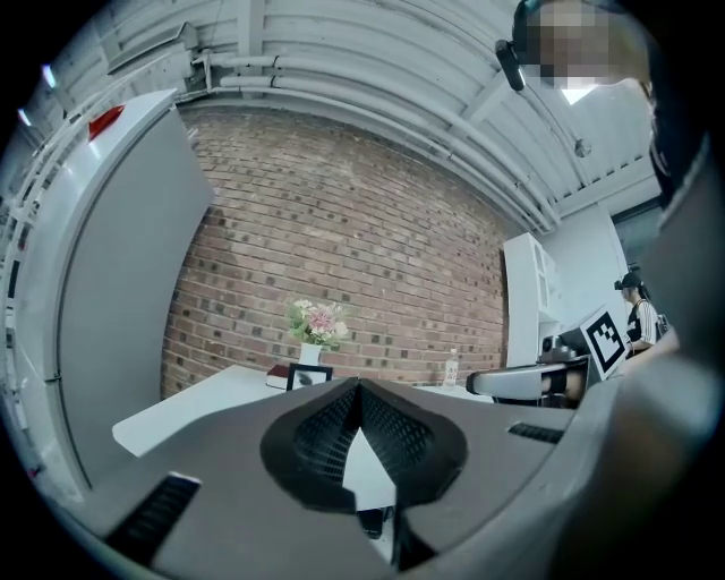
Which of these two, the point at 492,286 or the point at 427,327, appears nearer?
the point at 427,327

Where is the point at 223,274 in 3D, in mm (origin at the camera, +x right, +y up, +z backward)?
(-647, 64, -671)

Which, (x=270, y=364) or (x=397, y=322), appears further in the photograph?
(x=397, y=322)

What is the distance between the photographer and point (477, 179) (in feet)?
4.599

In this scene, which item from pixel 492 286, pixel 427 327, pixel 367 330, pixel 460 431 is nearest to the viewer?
pixel 460 431

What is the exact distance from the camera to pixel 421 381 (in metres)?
0.872

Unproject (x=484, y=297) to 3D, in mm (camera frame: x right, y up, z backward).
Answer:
(935, -70, -1150)

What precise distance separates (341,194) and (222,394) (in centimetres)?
107.0

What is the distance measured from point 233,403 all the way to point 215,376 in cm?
19.5

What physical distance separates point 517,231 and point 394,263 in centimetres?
188.1

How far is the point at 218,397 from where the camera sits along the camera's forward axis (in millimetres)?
339

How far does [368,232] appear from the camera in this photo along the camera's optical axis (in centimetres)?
93.6

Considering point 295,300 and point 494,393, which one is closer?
point 494,393

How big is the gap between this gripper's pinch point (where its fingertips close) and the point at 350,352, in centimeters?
72.8

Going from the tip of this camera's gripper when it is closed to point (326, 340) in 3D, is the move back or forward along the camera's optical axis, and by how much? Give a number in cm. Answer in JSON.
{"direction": "forward", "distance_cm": 33.9}

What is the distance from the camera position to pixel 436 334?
954 mm

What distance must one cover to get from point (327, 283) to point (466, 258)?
1.018 meters

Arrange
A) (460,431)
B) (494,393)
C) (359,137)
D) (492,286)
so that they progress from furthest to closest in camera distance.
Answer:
(492,286)
(359,137)
(494,393)
(460,431)

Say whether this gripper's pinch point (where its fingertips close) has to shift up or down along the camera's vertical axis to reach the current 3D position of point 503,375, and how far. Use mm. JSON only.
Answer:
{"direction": "down", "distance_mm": 35}

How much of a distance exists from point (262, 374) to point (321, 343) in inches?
16.15

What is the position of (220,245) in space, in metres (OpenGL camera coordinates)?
(-0.695, 0.211, -0.684)

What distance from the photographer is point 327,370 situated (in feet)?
1.383

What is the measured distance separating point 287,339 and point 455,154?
191.0 cm

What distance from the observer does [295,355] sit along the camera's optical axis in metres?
0.711

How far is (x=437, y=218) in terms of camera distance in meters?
1.138

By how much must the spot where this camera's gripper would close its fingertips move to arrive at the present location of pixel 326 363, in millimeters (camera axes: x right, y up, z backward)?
(-172, -294, -636)

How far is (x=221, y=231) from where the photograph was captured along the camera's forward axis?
0.694m
